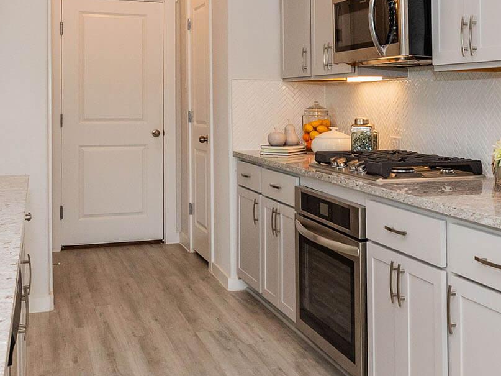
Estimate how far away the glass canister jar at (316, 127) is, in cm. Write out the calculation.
Edge pixels: (310, 105), (309, 149)
Real size ~ 26.2 cm
Apparent size = sqrt((310 - 309)**2 + (149 - 105)**2) = 44 px
Focal length ~ 750 px
Depth = focal length * real size / apparent size = 750 * 26.2 / 44 = 446.6 cm
